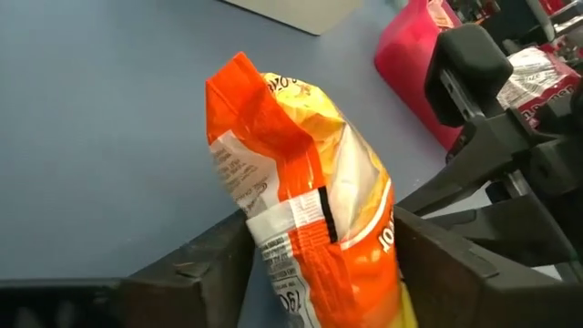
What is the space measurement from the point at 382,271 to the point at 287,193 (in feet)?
0.111

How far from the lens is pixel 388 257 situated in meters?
0.083

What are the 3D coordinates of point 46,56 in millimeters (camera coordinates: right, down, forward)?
(-94, -42, 110)

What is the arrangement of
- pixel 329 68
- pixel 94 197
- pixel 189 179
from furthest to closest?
pixel 329 68
pixel 189 179
pixel 94 197

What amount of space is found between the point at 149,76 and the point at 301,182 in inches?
3.92

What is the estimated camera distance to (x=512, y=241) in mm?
136

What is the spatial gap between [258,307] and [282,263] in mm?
55

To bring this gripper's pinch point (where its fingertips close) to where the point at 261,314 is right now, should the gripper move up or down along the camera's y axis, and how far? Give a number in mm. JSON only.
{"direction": "down", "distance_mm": 44}

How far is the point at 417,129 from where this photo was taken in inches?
12.27

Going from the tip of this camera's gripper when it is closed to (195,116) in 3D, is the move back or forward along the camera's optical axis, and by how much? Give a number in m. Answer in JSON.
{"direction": "forward", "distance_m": 0.033}

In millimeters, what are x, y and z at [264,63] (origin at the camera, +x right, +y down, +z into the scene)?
(-19, -68, 193)

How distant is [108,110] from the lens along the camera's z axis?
117mm

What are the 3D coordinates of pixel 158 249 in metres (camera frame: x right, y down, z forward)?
(-0.050, 0.031, 0.109)

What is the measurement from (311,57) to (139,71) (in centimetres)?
13.8

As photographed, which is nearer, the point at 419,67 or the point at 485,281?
the point at 485,281

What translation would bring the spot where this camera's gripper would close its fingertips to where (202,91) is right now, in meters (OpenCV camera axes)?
(-0.057, -0.058, 0.043)

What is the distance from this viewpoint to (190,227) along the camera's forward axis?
0.120 m

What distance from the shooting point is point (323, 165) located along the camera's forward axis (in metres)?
0.079

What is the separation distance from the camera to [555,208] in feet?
0.430

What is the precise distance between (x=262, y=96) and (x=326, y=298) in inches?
2.23

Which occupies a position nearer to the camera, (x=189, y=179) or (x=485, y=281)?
(x=485, y=281)

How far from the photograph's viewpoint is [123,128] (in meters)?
0.118

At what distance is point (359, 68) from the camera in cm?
28.1

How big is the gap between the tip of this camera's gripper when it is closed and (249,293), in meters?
0.047

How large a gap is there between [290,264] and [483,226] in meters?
0.111

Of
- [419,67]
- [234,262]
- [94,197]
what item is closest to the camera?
[234,262]

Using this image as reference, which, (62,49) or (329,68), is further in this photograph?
(329,68)
